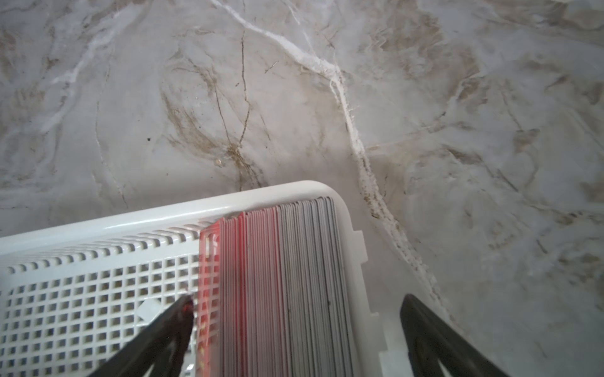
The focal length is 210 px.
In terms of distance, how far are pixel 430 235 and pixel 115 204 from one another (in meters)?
0.23

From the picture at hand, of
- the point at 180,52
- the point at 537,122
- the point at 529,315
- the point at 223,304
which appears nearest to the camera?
the point at 223,304

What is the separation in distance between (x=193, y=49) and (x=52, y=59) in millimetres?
144

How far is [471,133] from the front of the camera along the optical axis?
0.15 m

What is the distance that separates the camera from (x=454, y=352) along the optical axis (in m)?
0.07

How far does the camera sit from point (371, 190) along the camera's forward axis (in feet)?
0.48

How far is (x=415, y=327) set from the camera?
0.282 ft

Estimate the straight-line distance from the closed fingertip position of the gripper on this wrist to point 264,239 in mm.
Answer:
33

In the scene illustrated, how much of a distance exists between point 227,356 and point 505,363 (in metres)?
0.15

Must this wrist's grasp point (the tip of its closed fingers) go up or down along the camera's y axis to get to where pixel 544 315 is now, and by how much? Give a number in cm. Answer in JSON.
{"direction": "down", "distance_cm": 1.9}

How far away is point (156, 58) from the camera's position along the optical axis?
0.627 feet

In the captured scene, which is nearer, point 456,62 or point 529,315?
point 529,315

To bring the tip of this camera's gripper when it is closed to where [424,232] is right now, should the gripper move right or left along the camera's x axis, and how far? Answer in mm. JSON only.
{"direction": "right", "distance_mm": 82}

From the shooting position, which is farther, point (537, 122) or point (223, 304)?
point (537, 122)

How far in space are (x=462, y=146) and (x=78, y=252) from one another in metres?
0.28

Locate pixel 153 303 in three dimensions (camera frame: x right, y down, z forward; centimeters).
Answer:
(-9.7, 7.3, 14.2)

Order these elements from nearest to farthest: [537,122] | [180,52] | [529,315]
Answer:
1. [529,315]
2. [537,122]
3. [180,52]

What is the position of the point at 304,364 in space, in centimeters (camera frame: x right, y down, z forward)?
(0.3, 6.6, 8.4)

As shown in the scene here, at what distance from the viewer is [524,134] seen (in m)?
0.14

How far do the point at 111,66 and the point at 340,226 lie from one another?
9.69 inches

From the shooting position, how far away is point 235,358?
89 millimetres

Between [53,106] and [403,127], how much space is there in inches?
11.91

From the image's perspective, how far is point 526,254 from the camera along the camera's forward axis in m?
0.13

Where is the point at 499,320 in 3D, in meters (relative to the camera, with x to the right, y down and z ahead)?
(0.118, 0.073, 0.124)

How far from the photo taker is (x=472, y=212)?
138mm

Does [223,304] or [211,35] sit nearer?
[223,304]

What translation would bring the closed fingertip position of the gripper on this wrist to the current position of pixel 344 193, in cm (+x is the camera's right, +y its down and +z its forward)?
(3.2, -4.6, 5.3)
